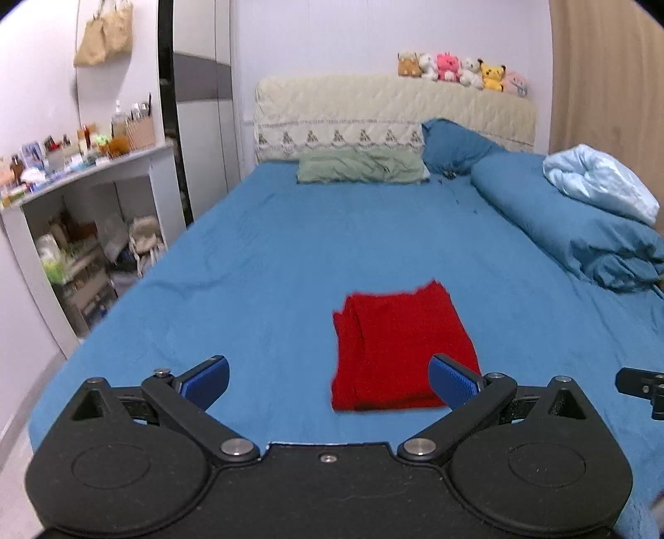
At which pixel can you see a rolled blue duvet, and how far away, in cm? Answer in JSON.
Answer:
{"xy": [573, 224], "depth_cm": 65.5}

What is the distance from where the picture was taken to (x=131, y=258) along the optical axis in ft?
3.498

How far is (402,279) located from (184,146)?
116.0 centimetres

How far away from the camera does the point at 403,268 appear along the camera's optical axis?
0.731 metres

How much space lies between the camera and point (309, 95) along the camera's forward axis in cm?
158.2

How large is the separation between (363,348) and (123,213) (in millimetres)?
1230

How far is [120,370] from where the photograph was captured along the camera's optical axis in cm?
44.1

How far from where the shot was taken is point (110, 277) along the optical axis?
1.069 meters

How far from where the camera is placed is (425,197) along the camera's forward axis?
4.021ft

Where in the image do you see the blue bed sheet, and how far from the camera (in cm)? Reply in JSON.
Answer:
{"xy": [291, 257], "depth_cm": 78.3}

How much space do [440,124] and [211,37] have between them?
1455 mm

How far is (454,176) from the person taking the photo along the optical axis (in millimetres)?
1479

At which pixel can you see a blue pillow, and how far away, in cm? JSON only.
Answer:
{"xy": [452, 143], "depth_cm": 147.2}

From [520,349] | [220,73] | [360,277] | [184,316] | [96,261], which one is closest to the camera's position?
[520,349]

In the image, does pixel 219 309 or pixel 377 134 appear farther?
pixel 377 134

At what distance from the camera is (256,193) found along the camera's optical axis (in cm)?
124.2

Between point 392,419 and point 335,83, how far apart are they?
71.23 inches

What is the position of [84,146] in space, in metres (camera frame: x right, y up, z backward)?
(-1.154, 0.663, -0.975)

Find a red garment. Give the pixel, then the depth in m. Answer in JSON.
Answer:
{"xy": [399, 348], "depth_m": 0.481}

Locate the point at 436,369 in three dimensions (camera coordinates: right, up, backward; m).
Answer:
(0.046, -0.035, -0.125)

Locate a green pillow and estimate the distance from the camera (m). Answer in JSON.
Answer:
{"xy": [361, 166], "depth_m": 1.386}

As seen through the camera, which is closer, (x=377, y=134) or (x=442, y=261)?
(x=442, y=261)

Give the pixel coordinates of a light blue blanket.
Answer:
[602,183]
